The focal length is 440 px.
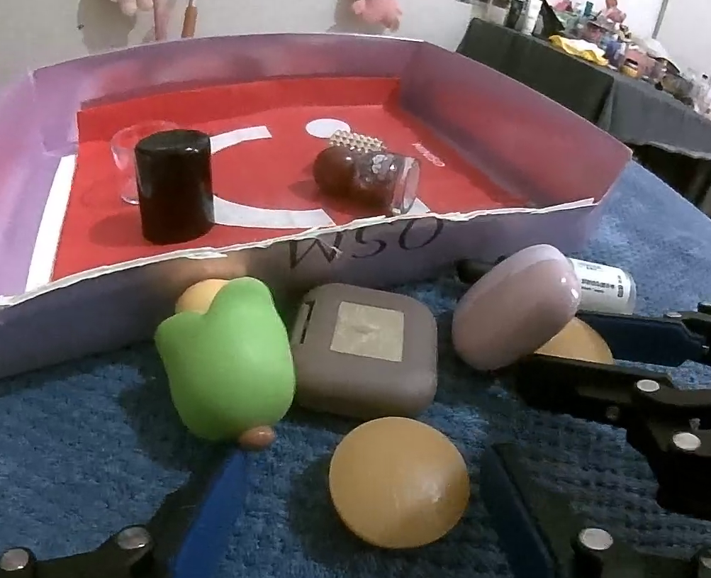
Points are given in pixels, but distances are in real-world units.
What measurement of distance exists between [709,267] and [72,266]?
1.384ft

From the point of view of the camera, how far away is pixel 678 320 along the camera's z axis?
0.456ft

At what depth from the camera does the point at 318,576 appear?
96 millimetres

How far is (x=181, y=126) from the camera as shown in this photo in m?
0.285

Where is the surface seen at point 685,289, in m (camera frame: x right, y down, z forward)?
(0.220, -0.006, 0.233)

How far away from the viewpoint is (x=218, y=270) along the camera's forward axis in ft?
0.417

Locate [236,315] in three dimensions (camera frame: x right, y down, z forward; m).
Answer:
(-0.031, 0.006, 0.110)

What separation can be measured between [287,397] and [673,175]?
233.6 centimetres

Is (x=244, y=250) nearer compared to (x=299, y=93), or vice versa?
(x=244, y=250)

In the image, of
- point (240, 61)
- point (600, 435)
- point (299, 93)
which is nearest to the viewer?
point (600, 435)

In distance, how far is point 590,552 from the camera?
0.061 metres

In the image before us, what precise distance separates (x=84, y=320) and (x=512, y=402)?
0.149 meters

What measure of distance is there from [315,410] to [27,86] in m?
0.283

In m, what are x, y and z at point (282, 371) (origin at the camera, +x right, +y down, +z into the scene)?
(-0.019, 0.022, 0.114)

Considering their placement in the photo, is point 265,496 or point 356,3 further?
point 356,3

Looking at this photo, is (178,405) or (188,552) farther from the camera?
(178,405)

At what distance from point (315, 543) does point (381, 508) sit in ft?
0.075

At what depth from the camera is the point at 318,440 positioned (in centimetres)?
12.7

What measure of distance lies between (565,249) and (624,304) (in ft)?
0.190

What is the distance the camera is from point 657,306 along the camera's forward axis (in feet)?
0.692

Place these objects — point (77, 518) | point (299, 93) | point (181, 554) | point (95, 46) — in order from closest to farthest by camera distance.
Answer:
point (181, 554)
point (77, 518)
point (299, 93)
point (95, 46)

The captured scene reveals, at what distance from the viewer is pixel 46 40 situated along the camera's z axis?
0.880 metres

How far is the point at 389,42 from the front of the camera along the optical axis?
12.80 inches
